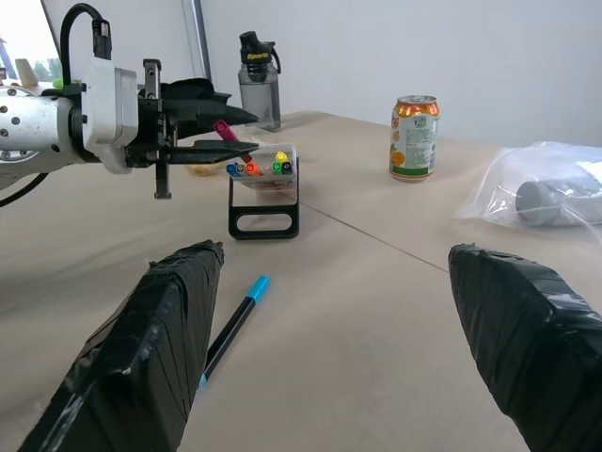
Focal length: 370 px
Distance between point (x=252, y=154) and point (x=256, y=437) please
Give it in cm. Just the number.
27.8

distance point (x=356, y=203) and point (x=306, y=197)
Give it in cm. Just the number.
7.0

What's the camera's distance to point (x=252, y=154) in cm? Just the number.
40.4

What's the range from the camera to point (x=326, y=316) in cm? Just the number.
29.5

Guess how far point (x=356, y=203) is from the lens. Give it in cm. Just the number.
47.0

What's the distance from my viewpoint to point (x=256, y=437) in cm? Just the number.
21.1

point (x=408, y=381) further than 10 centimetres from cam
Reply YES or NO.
YES

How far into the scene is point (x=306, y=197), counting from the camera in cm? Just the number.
49.6

